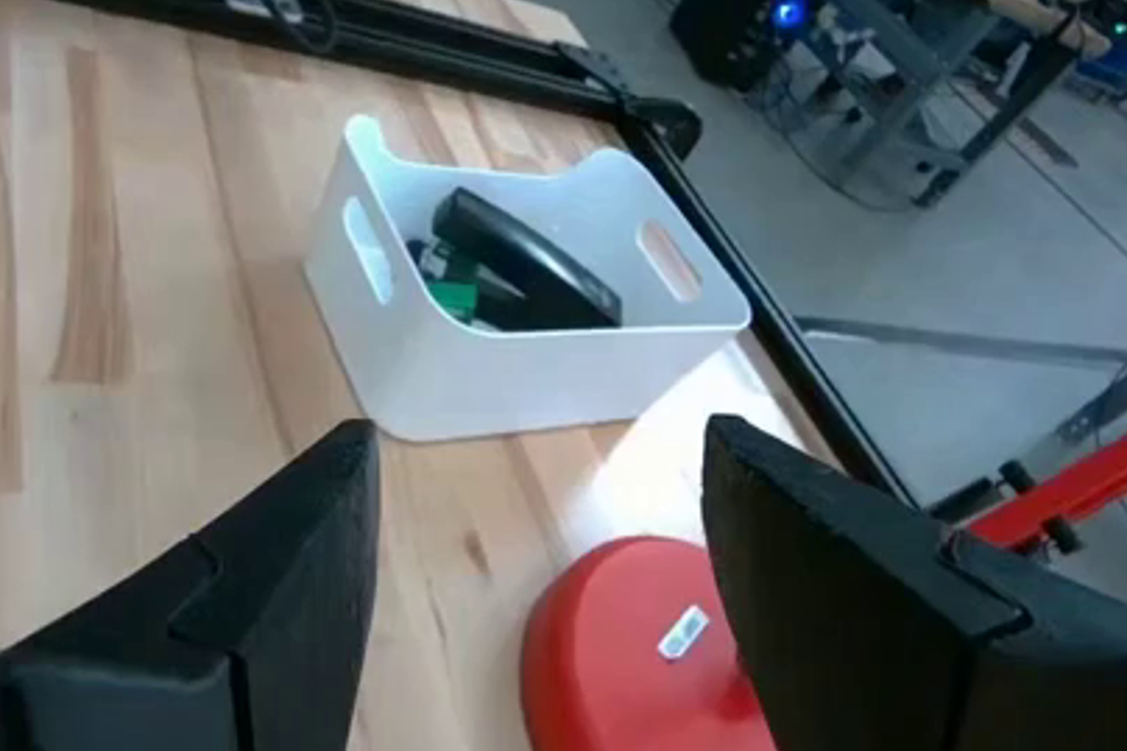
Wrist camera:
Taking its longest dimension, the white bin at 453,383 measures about 21.8 cm.
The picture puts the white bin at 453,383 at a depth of 37.9 cm.
